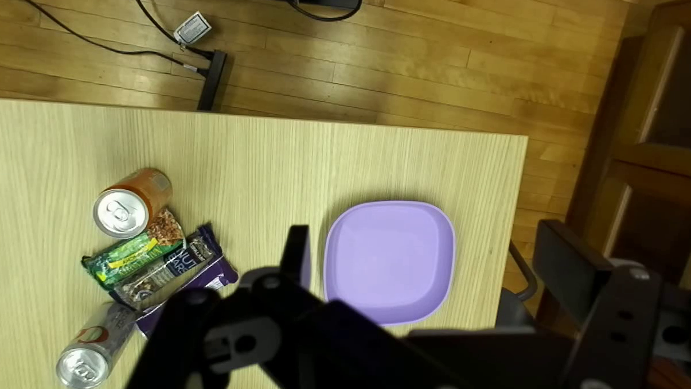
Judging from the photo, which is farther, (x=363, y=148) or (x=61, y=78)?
(x=61, y=78)

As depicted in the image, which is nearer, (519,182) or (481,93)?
(519,182)

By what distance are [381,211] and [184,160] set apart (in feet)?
0.871

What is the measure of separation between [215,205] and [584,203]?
1.455m

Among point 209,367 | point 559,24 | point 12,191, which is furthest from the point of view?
point 559,24

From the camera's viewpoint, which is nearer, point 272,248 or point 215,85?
point 272,248

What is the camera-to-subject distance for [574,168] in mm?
1563

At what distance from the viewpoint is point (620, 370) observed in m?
0.077

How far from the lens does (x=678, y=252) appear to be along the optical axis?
1.229 meters

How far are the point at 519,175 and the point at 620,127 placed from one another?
1135 millimetres

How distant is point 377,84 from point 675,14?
971 mm

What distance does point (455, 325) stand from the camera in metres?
0.654

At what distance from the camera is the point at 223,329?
108mm

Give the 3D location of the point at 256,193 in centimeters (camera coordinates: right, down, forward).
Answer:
(-11.7, -0.2, 54.8)

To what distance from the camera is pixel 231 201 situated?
1.793ft

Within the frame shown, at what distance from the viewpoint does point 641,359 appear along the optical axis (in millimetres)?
81

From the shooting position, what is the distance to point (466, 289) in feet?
2.098

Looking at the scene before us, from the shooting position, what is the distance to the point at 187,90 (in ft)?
4.004

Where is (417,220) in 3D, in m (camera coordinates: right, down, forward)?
(0.102, 0.037, 0.599)

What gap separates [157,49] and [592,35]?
1.404 metres

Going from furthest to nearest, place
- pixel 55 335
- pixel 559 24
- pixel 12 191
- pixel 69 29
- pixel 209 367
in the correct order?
pixel 559 24 → pixel 69 29 → pixel 55 335 → pixel 12 191 → pixel 209 367

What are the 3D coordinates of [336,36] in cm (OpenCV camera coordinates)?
(-2.8, -48.8, 130.2)

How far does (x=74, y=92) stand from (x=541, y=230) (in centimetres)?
135.0
